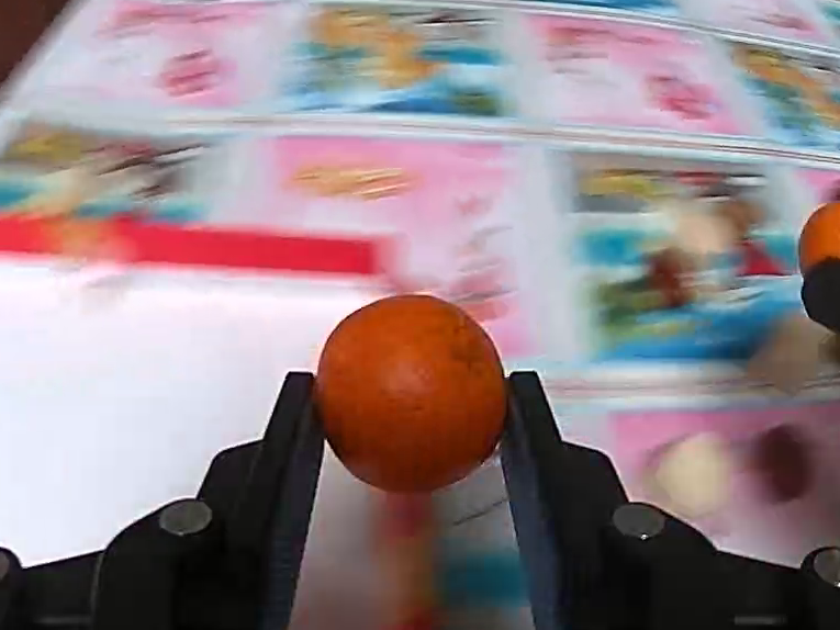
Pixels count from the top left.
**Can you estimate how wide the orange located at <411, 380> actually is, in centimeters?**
3.2 cm

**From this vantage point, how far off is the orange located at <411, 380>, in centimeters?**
10.3 cm

